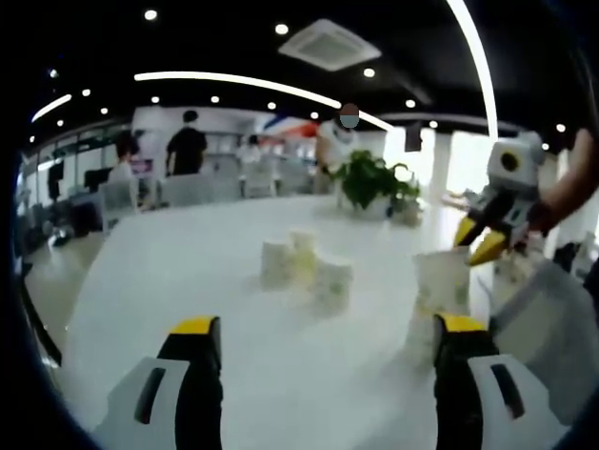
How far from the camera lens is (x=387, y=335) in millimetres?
235

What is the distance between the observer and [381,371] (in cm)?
17.7

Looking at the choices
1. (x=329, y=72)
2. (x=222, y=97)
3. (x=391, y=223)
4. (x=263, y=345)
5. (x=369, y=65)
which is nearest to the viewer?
(x=263, y=345)

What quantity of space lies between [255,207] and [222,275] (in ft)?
2.083

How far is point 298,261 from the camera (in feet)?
1.184

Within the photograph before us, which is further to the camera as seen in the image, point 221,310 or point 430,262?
point 221,310

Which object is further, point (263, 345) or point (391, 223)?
point (391, 223)

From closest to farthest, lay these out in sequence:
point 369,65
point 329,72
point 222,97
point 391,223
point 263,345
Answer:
1. point 263,345
2. point 391,223
3. point 369,65
4. point 329,72
5. point 222,97

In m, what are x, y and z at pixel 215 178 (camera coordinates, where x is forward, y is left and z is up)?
(1.069, 0.481, 0.262)

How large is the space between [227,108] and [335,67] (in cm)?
326.2

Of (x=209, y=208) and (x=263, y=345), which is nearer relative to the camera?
(x=263, y=345)

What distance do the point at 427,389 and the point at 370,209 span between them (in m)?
0.778

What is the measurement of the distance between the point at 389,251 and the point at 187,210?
892mm

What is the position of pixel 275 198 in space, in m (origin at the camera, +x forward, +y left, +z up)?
(1.218, 0.145, 0.158)

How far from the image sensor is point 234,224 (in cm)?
69.4

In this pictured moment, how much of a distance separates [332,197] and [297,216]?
0.636 m

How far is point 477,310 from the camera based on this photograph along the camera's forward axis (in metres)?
0.247

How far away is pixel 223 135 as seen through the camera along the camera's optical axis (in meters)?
4.504

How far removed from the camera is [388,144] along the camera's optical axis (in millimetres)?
5171

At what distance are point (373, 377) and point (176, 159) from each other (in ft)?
8.548

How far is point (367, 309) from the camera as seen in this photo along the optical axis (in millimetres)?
294

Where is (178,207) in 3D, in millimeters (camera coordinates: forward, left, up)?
(941, 647, 97)

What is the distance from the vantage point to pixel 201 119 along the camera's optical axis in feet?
13.377
